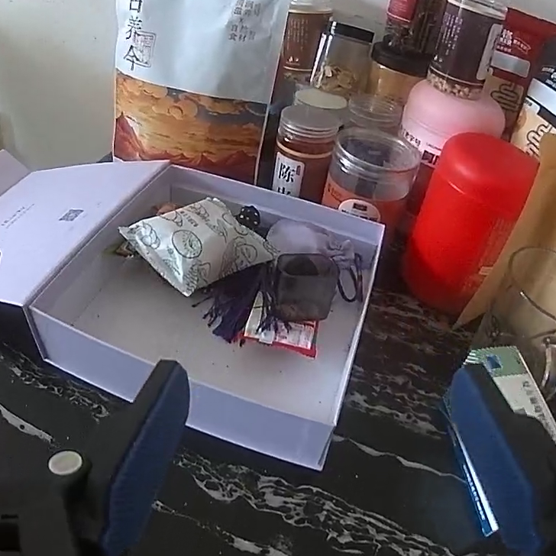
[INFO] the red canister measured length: 6.6 inches
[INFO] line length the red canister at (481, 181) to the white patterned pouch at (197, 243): 9.0 inches
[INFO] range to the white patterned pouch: 13.6 inches
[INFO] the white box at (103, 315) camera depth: 14.1 inches
